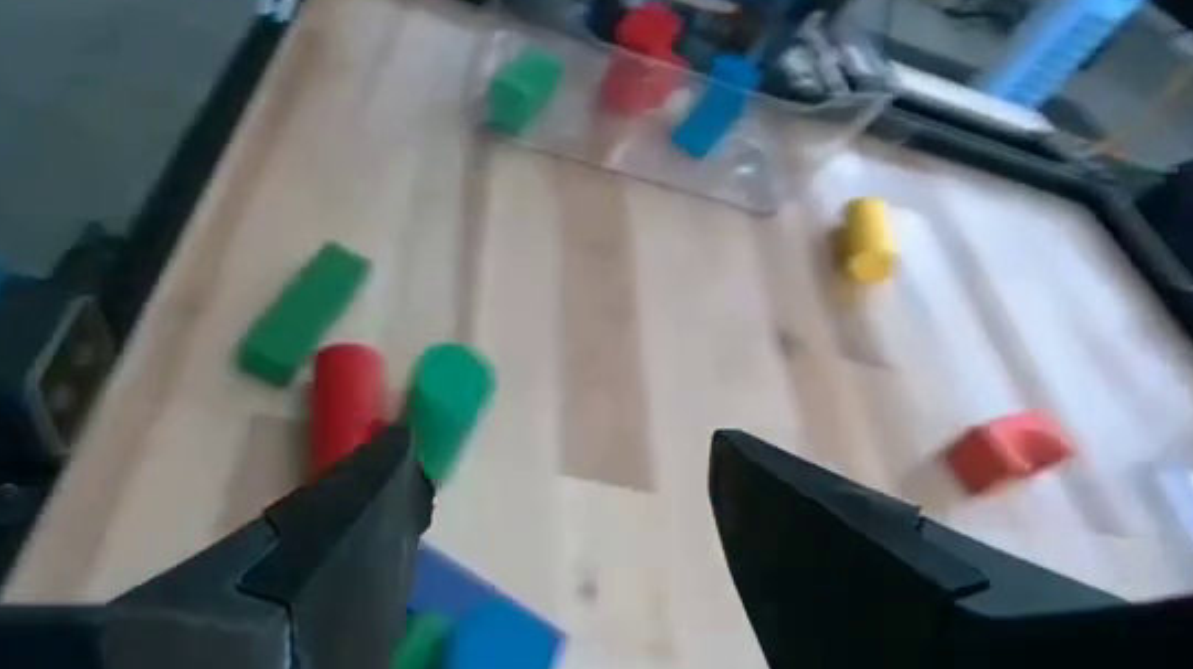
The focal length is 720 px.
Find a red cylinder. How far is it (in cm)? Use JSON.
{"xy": [345, 398], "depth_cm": 27.2}
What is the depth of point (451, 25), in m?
0.531
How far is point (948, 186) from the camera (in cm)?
61.9
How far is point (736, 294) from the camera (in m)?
0.431
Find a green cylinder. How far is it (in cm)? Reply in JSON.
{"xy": [447, 394], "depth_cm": 24.8}
